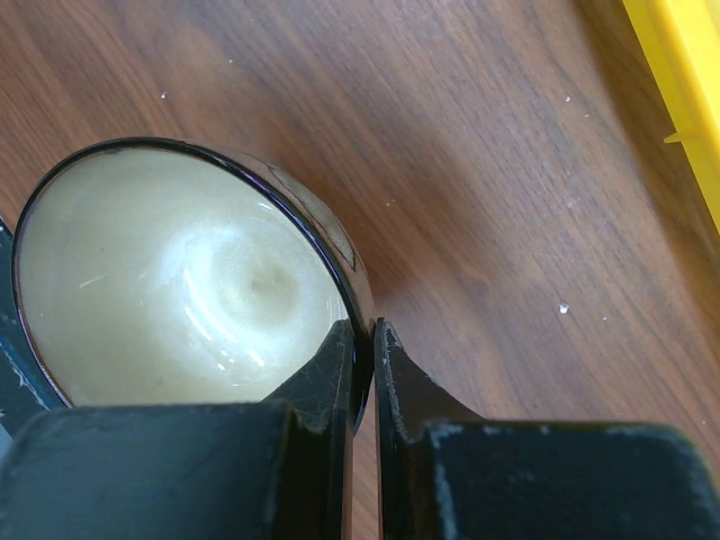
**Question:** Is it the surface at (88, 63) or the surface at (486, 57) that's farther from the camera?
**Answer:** surface at (88, 63)

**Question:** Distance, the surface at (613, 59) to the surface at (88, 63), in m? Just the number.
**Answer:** 0.285

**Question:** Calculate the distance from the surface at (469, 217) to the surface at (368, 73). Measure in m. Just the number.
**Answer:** 0.091

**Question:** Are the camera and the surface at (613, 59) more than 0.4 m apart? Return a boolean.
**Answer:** False

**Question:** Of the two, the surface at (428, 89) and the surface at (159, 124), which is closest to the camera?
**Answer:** surface at (428, 89)

